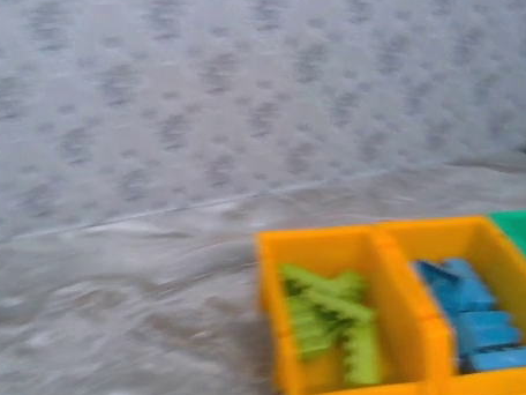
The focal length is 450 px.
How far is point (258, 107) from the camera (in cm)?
56.5
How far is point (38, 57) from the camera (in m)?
0.45
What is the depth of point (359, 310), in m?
0.40
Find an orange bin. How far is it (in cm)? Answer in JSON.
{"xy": [413, 334], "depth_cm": 36.4}
